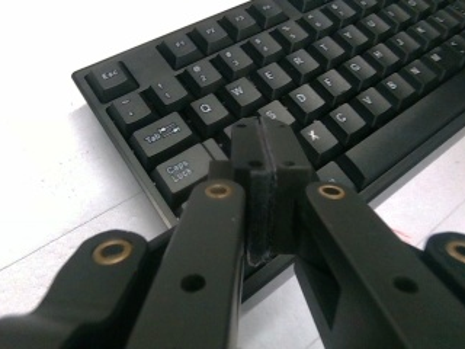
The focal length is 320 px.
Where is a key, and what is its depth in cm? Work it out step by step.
Pixel: (157, 141)
Endpoints: (137, 154), (184, 125)
Apparent span = √((184 - 137)² + (154 - 125)²) = 55 px
Physical span ≈ 2.3 cm
Depth = focal length × physical span / apparent span = 320 × 2.3 / 55 = 13.4 cm
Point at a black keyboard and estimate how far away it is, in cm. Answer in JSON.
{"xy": [375, 73], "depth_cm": 16.1}
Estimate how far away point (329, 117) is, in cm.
14.7
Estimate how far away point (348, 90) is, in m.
0.154
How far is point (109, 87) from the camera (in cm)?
14.0
